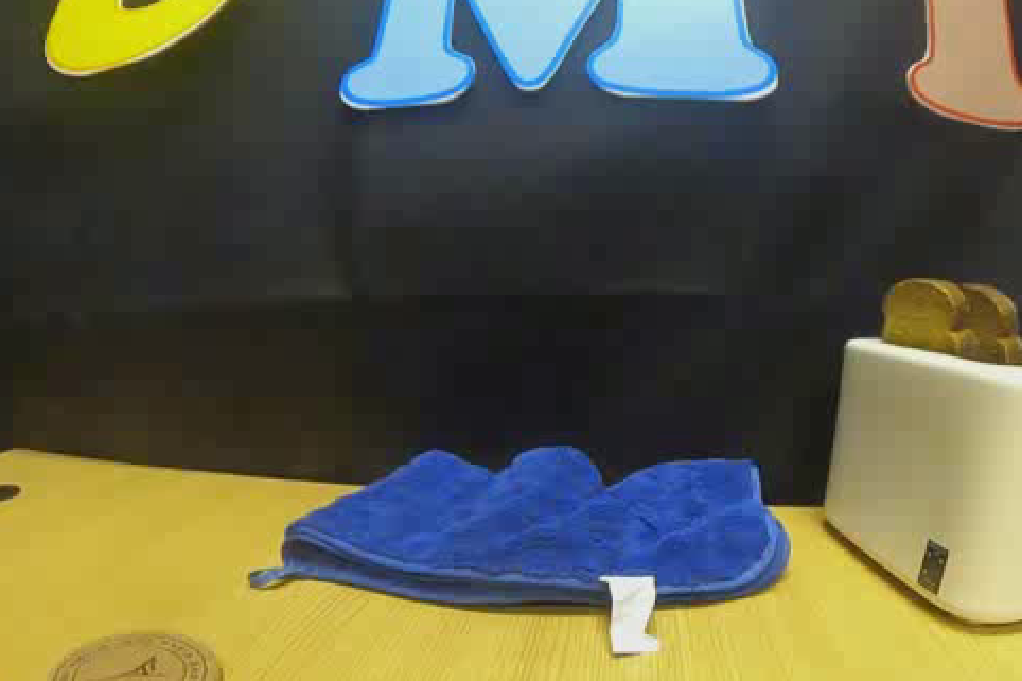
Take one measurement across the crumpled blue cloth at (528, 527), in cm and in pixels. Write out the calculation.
Physical size ≈ 28.3 cm
Edge pixels: (289, 527), (779, 527)
Size in pixels = 779 - 289 = 490 px
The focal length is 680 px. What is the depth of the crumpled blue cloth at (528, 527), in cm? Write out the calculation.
Distance = focal length * physical size / size in pixels = 680 * 28.3 / 490 = 39.3 cm
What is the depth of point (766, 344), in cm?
54.2
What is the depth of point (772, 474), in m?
0.57
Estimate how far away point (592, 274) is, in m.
0.52
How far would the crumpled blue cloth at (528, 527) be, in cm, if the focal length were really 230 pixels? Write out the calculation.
Distance = focal length * physical size / size in pixels = 230 * 28.3 / 490 = 13.3 cm
